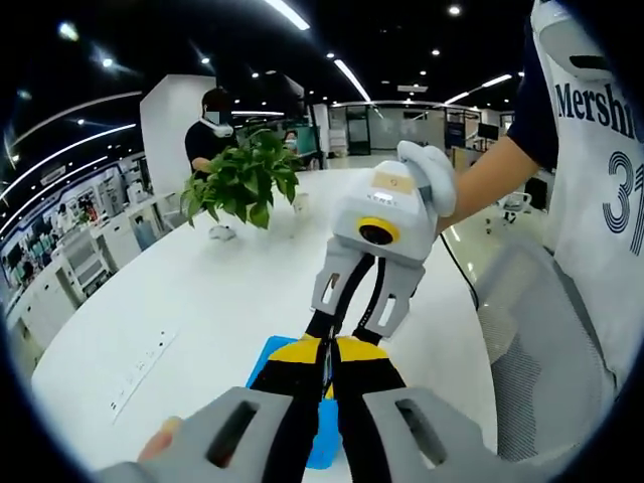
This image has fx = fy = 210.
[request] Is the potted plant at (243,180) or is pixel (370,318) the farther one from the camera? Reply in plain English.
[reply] Looks like the potted plant at (243,180).
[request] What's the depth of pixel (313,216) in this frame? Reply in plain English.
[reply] 31.6 in.
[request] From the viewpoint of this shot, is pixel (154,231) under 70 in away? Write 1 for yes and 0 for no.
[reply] 0
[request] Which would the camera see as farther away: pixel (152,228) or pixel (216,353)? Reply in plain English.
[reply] Pixel (152,228) lies farther out.
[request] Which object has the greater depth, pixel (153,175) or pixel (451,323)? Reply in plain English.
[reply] It's pixel (153,175).
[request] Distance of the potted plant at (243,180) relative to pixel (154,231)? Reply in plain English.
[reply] Straight line: 131.2 in.
